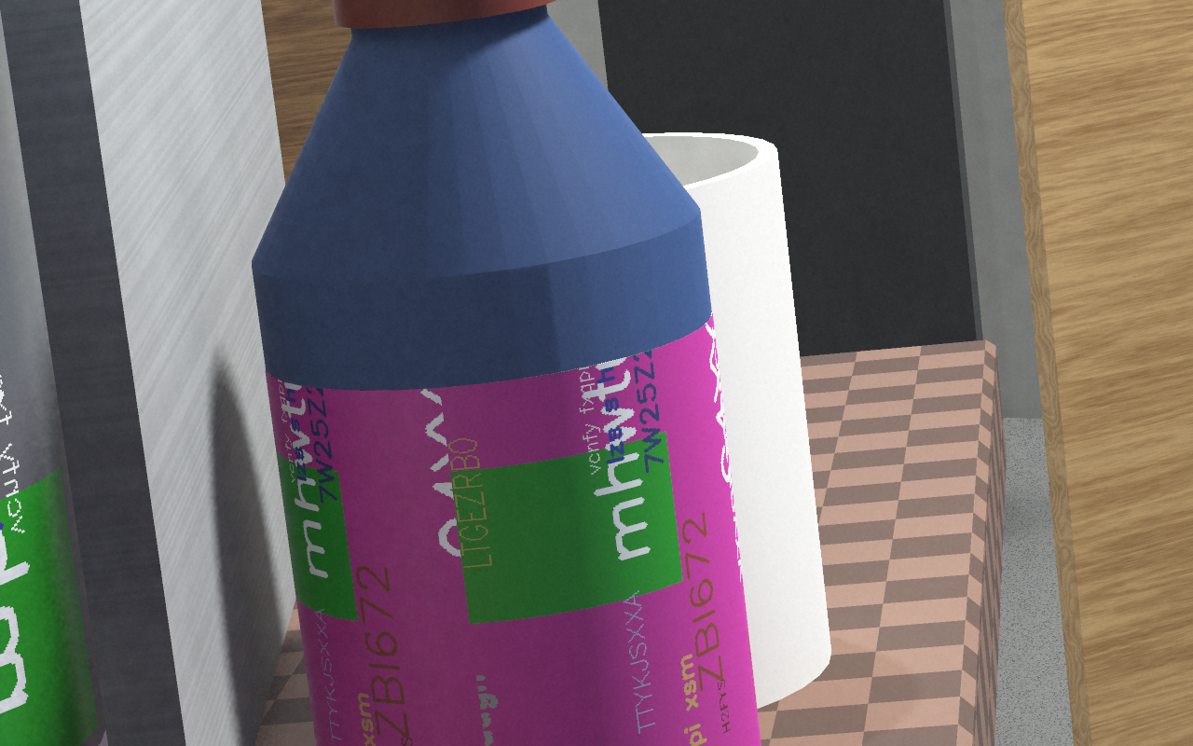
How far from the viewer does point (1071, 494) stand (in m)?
1.622

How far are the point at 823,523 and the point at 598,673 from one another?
0.248 meters

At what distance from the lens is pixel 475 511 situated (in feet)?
1.626

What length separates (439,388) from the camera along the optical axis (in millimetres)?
492

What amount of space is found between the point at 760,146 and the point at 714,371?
13.6 cm

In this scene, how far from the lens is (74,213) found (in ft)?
1.793

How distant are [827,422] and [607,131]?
331 millimetres

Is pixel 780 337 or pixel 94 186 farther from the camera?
pixel 780 337

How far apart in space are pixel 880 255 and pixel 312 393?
2.768m

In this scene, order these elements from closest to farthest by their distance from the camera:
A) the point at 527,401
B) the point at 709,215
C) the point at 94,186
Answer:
the point at 527,401, the point at 94,186, the point at 709,215

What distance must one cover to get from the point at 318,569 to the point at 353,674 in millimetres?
15

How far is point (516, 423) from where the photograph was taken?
493 mm

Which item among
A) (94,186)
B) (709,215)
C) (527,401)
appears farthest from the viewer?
(709,215)

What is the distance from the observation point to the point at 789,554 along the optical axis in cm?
63.6

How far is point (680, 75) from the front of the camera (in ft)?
10.633

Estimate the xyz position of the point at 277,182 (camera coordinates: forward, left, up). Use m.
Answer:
(0.792, 0.065, 0.039)

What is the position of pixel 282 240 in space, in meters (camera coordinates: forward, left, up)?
(0.506, 0.041, 0.017)

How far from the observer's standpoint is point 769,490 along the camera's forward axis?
63.0 centimetres

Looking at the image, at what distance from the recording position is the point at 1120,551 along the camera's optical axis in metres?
1.638

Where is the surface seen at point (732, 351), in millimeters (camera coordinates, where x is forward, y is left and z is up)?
(622, -22, 4)

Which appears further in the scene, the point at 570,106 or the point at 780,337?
the point at 780,337

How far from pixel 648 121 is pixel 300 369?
2758 millimetres

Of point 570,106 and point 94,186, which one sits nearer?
point 570,106
